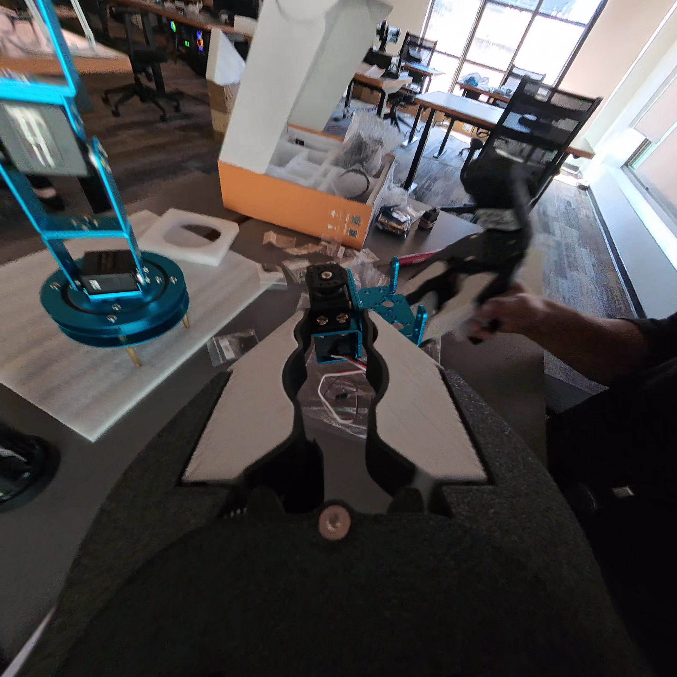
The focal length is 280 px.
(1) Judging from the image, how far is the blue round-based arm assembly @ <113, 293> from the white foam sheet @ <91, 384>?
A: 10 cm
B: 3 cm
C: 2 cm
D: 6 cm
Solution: A
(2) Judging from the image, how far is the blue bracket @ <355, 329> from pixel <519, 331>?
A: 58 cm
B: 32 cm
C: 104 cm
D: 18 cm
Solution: B
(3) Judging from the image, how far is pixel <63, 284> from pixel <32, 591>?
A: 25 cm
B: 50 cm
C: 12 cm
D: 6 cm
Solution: A
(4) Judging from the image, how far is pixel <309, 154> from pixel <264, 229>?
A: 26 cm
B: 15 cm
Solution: A
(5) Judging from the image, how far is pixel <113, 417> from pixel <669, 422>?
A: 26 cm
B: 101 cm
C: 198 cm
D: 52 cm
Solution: D
